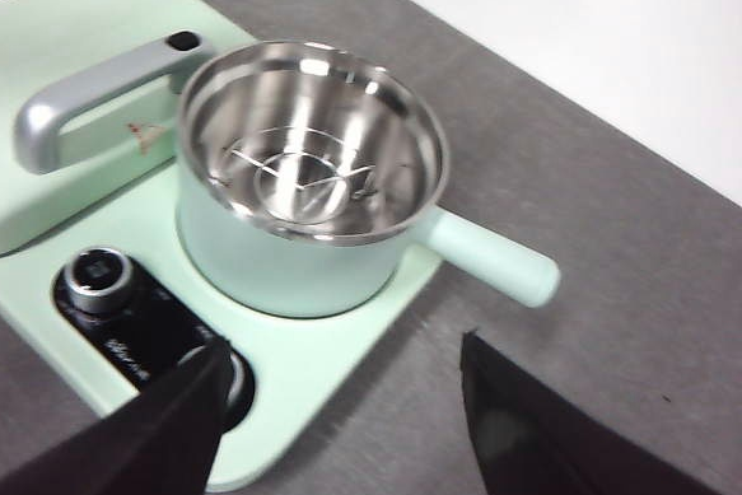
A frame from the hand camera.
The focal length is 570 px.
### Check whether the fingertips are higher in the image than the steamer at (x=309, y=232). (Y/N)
N

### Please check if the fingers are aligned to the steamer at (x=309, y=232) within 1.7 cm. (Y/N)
N

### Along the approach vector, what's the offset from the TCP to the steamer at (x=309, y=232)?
about 15.7 cm

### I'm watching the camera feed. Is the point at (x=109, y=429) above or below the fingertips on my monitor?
below

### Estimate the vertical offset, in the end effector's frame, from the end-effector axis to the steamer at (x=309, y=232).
3.7 cm down

